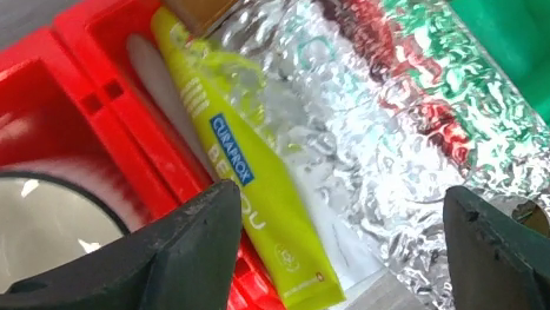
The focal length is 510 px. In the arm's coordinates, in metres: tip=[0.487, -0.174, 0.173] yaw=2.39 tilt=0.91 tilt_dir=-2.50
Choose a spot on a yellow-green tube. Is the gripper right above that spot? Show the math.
Yellow-green tube: at (246, 163)
Going straight down, the gripper lands at: (324, 182)
Offset right in the picture ≈ -0.025 m
Offset up in the picture ≈ 0.005 m
Picture right, in the arm's axes = (cos(yaw), sin(yaw)) = (cos(2.39), sin(2.39)) = (-0.731, 0.683)
Picture up, in the arm's axes = (-sin(yaw), cos(yaw)) = (-0.683, -0.731)
Move = offset right × picture right + offset up × picture up = -0.025 × (-0.731, 0.683) + 0.005 × (-0.683, -0.731) = (0.015, -0.021) m
Target = tip + move = (0.487, -0.174) + (0.015, -0.021) = (0.502, -0.195) m
Distance to move = √(0.015² + (-0.021)²) = 0.026 m
Lined up (within 0.02 m)? 0.026 ≥ 0.02, so no
